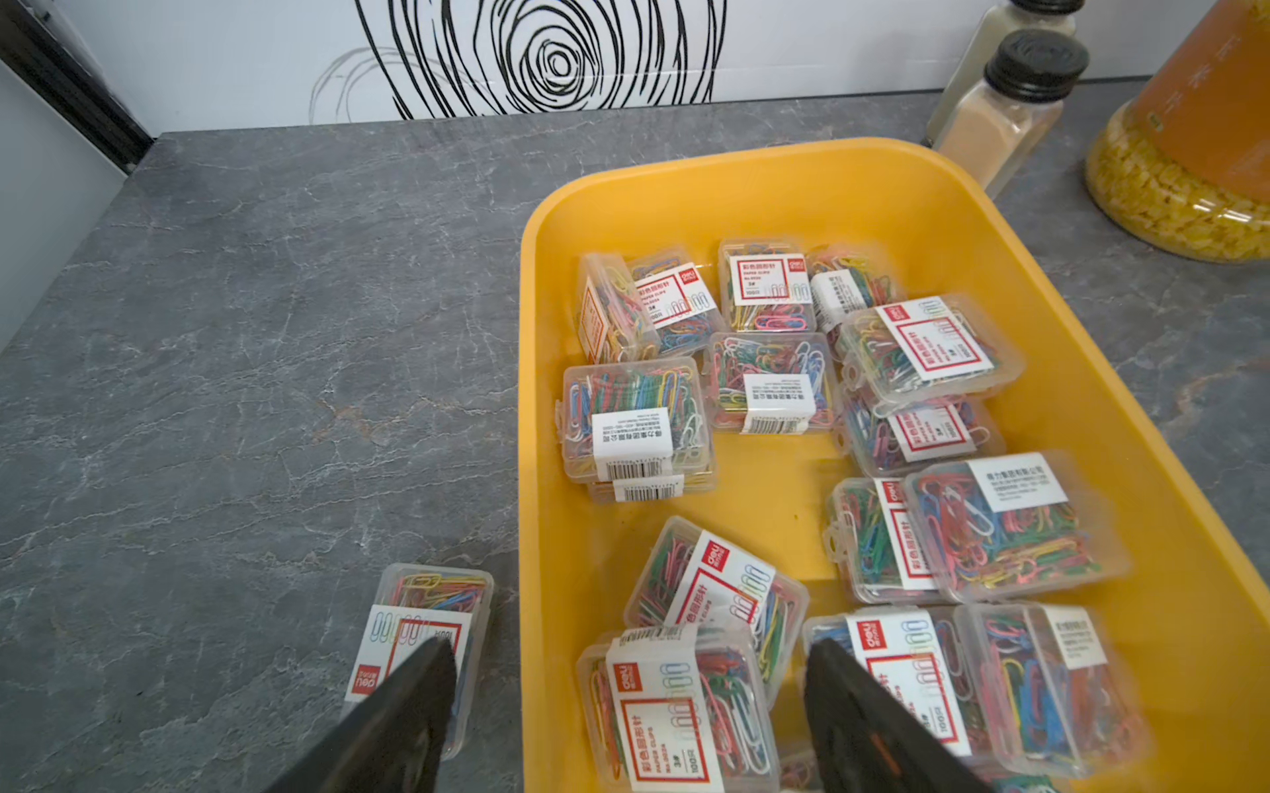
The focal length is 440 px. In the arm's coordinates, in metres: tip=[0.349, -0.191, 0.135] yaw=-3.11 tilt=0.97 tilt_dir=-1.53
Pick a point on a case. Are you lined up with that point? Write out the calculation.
Case: pixel (677, 706)
Spot straight below the gripper: (634, 656)
Offset right in the image: about 0.016 m
Offset up in the image: about -0.015 m
Image right, in the arm's axes = (cos(yaw), sin(yaw)) = (cos(-3.11), sin(-3.11)) = (-1.000, -0.032)
Image up, in the arm's axes = (-sin(yaw), cos(yaw)) = (0.032, -1.000)
Move = offset right * image right + offset up * image up = 0.016 * (-1.000, -0.032) + (-0.015) * (0.032, -1.000) = (-0.016, 0.014) m
New position = tip + move = (0.349, -0.191) + (-0.016, 0.014) = (0.333, -0.177) m
Length of the move = sqrt((-0.016)^2 + 0.014^2) = 0.021 m
Lined up (within 0.02 m)? 0.021 >= 0.02, so no
